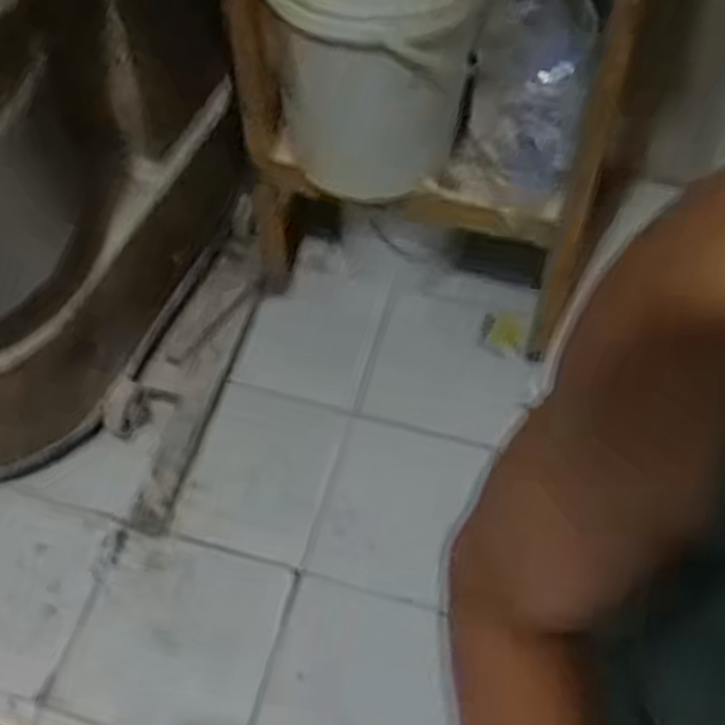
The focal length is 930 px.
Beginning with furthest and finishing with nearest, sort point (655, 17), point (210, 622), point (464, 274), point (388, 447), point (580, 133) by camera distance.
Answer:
point (464, 274) > point (388, 447) > point (210, 622) > point (580, 133) > point (655, 17)

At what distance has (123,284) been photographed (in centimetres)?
155.3

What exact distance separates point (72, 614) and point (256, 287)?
25.74 inches

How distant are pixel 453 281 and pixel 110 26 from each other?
2.506 feet

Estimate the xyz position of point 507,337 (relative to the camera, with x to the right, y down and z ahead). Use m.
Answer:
(0.256, -0.044, 1.647)

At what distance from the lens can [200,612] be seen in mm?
1433

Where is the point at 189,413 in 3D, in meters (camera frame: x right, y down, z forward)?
(-0.294, 0.087, 1.572)

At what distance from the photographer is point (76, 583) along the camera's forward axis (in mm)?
1449

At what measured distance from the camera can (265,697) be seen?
4.729 ft

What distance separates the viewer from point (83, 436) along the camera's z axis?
4.952 ft

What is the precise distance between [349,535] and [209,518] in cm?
22.7

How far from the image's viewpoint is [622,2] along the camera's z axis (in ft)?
3.627

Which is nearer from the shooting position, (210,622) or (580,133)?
(580,133)

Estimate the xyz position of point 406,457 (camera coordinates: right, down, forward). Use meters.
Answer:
(0.075, 0.161, 1.577)

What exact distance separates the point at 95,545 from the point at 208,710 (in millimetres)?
308

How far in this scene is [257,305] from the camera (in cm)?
173.7

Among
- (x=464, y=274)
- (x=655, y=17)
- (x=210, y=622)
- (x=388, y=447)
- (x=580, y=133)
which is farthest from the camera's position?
(x=464, y=274)

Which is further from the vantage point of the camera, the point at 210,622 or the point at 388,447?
the point at 388,447

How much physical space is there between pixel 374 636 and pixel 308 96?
2.708 feet

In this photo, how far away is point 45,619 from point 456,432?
2.396 feet

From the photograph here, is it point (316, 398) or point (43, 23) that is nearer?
point (43, 23)

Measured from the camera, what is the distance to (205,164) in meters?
1.623

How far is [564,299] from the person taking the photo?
1.541 meters
